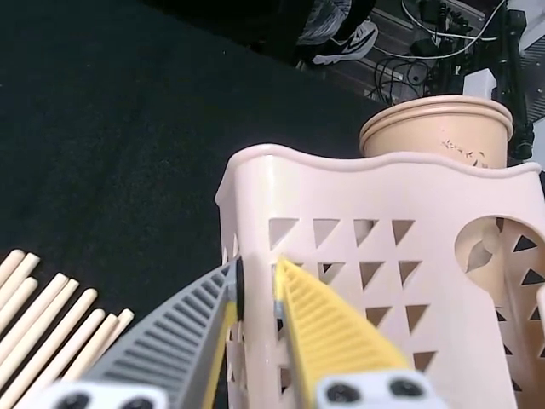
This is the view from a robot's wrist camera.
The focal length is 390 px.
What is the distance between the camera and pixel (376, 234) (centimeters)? about 12.6 centimeters
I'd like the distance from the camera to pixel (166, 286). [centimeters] about 18.2 centimeters
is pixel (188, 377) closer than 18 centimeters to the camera yes
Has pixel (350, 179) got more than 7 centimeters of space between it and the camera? yes
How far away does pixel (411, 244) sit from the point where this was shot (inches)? about 5.0 inches
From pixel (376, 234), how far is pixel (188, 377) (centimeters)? about 7.4 centimeters
